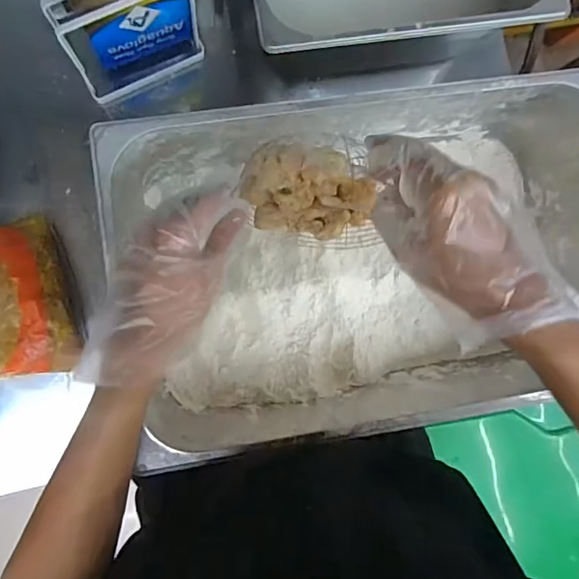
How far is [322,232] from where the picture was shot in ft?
1.603

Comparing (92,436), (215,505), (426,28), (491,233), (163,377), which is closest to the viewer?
(491,233)

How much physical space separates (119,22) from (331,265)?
35.2 centimetres

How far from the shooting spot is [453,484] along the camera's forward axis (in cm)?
42.4

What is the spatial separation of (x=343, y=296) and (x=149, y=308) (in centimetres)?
27.3

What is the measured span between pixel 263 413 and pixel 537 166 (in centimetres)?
43.4

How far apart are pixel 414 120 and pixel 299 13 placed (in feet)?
1.082

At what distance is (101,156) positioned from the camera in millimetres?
427

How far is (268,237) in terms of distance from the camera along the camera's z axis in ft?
1.869

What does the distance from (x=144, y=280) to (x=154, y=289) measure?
0.011m

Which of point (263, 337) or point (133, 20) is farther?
point (263, 337)

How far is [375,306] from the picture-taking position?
0.582 metres

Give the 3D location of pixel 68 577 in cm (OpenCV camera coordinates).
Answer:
(-15.5, 19.9, 34.4)

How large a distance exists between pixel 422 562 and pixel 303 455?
0.386 ft

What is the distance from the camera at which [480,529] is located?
395mm

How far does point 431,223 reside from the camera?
0.331 meters

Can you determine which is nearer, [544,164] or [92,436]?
[92,436]

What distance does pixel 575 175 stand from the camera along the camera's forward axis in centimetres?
53.5

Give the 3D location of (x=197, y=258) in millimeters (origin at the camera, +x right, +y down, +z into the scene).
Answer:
(-73, -25, 370)

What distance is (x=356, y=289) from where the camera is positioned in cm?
57.4

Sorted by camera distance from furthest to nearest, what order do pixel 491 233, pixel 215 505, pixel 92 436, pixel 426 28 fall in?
pixel 426 28
pixel 215 505
pixel 92 436
pixel 491 233

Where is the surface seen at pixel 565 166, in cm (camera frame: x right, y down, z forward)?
(30.8, -14.1, 54.5)

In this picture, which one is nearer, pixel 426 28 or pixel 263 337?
pixel 426 28
